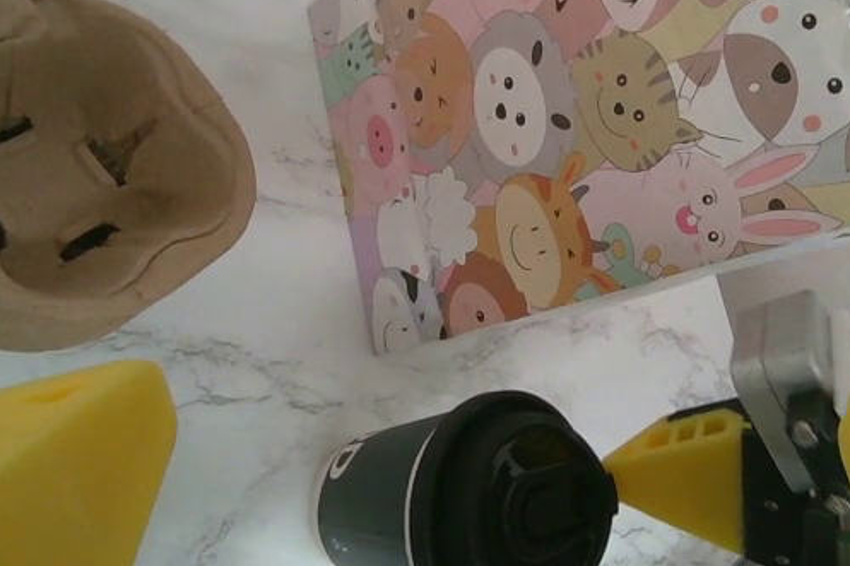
If the paper bag @ <625, 77> were pushed directly away from the centre of the photo, which way would it move in the image, left or right? Return JSON. -> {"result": "right"}
For someone behind the camera facing the same way, is the paper bag @ <625, 77> on their right-hand side? Return JSON. -> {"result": "yes"}
